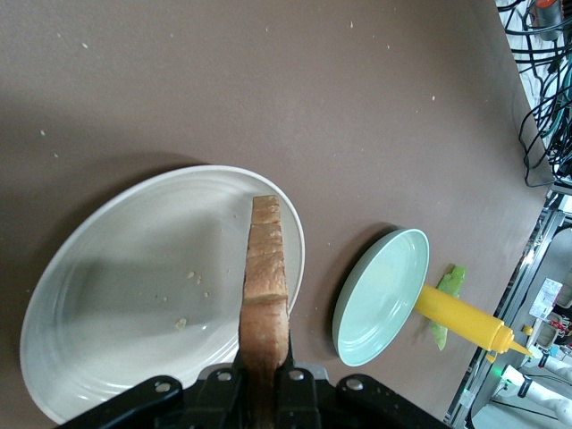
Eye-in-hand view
Depth of pixel 513,214 from the viewer (mm)? Digits only. 882
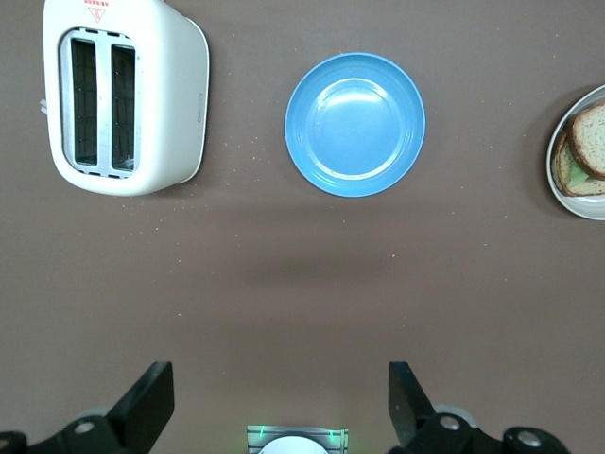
Depth of pixel 81,407 from the viewer (mm)? Digits only. 705
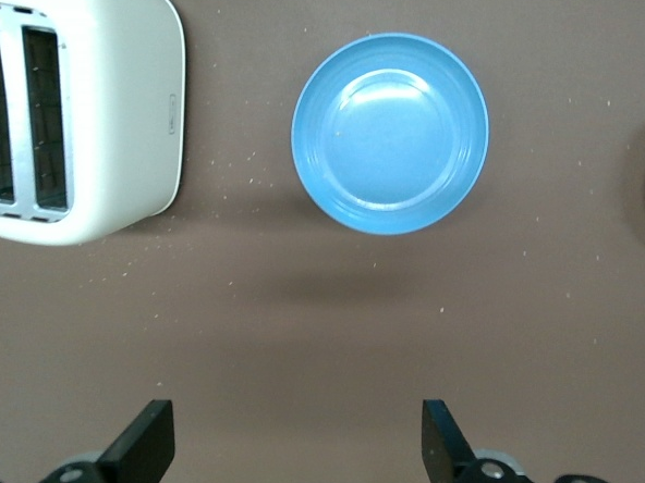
Depth of pixel 48,214 from the viewer (mm)? Digits only. 332
